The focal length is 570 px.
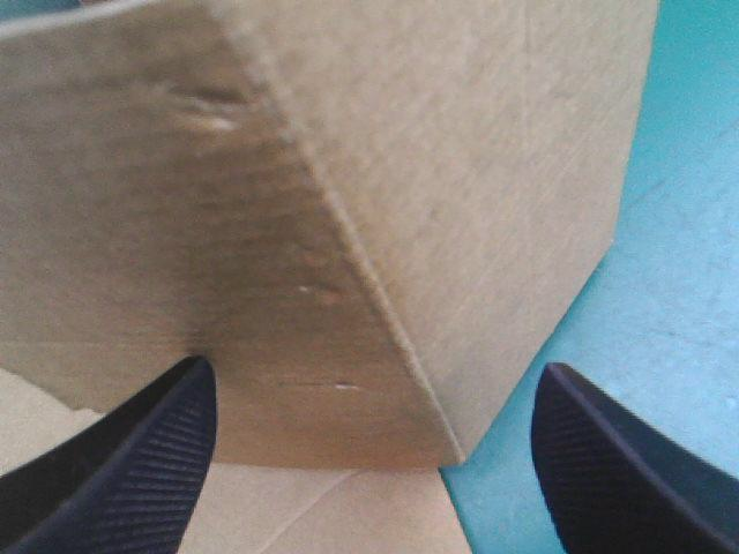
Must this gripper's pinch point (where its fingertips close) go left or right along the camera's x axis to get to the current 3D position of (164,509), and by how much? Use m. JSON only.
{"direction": "left", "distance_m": 0.035}

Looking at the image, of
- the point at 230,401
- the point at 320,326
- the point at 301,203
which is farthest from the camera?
the point at 230,401

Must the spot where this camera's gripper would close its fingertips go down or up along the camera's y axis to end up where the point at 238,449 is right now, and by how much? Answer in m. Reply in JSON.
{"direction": "down", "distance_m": 0.038}

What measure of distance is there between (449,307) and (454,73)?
0.05 m

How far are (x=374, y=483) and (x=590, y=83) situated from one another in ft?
0.49

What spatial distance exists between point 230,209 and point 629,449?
0.07m

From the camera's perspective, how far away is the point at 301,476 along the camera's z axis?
0.21 metres

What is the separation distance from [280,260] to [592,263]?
15.5cm

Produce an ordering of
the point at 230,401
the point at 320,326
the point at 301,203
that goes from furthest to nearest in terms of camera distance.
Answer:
1. the point at 230,401
2. the point at 320,326
3. the point at 301,203

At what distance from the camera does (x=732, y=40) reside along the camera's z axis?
0.25 metres

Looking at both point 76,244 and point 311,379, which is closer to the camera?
point 76,244

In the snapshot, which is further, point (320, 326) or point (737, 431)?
point (737, 431)

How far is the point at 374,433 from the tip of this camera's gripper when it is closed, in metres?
0.04

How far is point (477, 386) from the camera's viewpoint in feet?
0.52

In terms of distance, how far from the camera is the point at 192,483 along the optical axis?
108 millimetres

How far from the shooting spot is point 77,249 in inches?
3.67

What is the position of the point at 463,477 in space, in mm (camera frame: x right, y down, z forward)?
(33, 79, 200)

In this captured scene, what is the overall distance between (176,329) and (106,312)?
14 millimetres

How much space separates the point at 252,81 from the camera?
0.06 m

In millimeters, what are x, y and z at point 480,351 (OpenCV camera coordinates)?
(29, 26, 149)

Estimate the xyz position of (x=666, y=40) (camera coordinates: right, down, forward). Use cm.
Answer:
(13.4, -9.4, 25.8)

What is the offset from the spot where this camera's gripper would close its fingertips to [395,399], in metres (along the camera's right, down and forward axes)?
(0.005, 0.003, 0.013)

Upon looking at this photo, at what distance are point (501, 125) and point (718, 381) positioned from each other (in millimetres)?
147

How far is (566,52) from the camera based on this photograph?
0.11 metres

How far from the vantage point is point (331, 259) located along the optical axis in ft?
0.28

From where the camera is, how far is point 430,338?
0.386ft

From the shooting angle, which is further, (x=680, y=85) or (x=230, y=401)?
(x=680, y=85)
